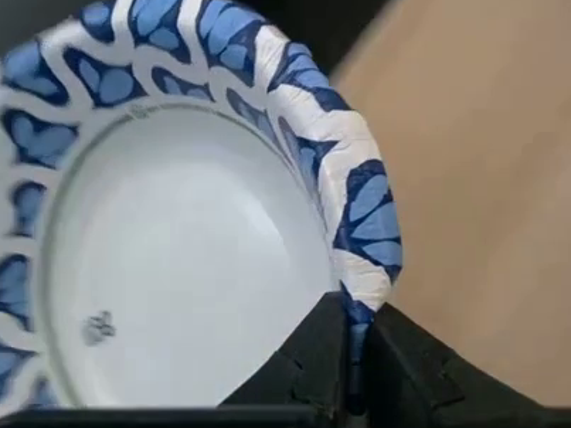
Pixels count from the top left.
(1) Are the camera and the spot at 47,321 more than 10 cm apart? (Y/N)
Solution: Y
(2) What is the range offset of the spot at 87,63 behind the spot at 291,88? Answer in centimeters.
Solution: 3.3 cm
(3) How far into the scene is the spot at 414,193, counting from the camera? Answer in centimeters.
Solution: 20.9 cm
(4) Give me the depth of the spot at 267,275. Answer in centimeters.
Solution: 13.4 cm
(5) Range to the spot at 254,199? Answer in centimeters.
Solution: 13.8 cm
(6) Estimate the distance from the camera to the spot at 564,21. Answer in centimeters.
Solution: 22.2 cm
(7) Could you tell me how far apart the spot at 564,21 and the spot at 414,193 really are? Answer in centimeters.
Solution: 11.7 cm
